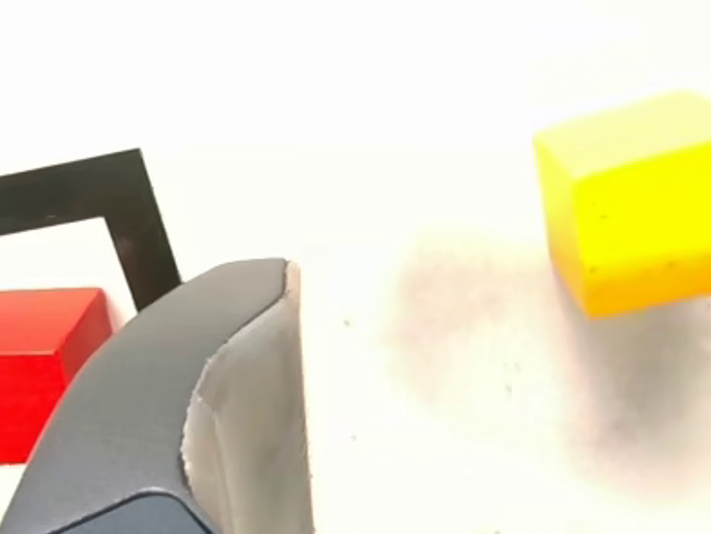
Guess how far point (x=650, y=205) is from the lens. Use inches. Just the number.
6.7
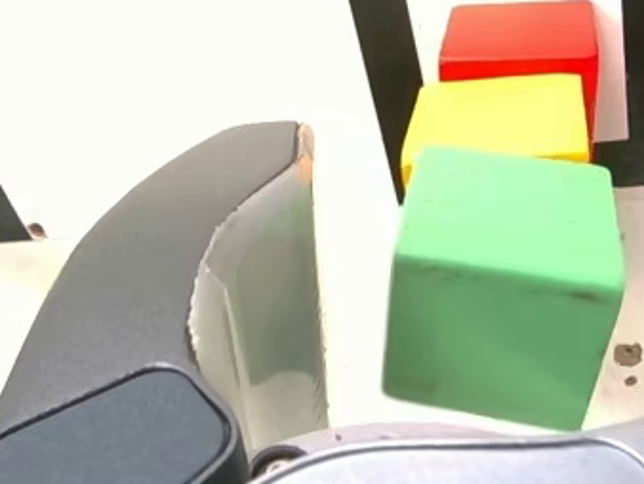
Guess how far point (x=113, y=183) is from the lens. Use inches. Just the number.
11.8
